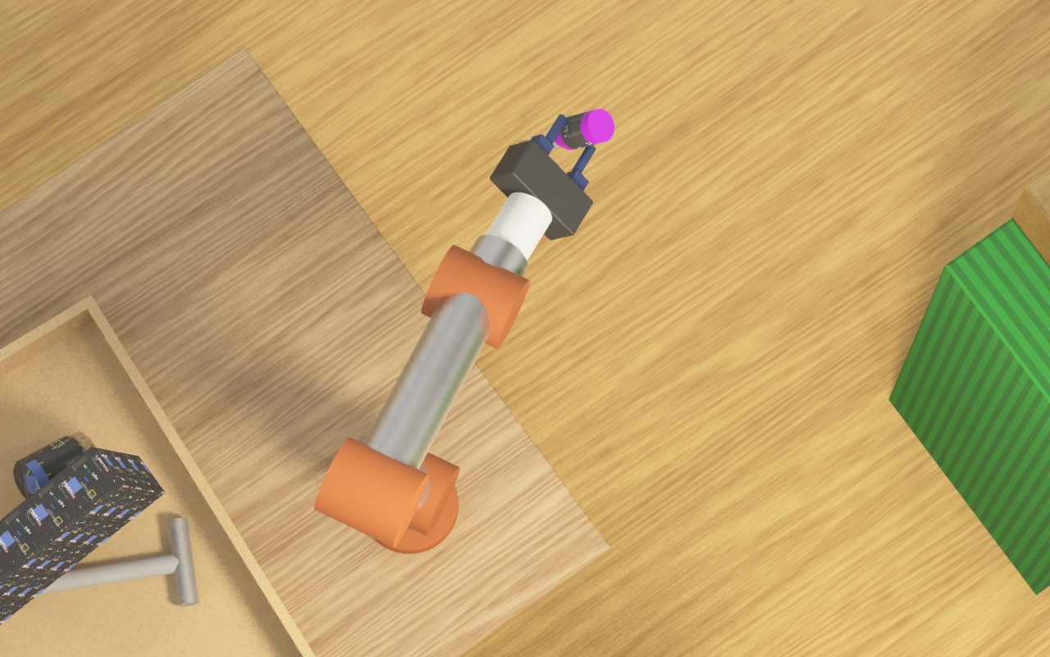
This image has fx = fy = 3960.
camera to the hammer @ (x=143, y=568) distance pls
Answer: Around 5.04 m
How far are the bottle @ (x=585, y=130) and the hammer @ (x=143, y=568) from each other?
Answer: Around 0.79 m
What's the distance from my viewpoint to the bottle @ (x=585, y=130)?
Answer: Around 4.96 m
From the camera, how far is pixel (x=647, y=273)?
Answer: Around 5.79 m
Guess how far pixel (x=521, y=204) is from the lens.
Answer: Around 4.91 m
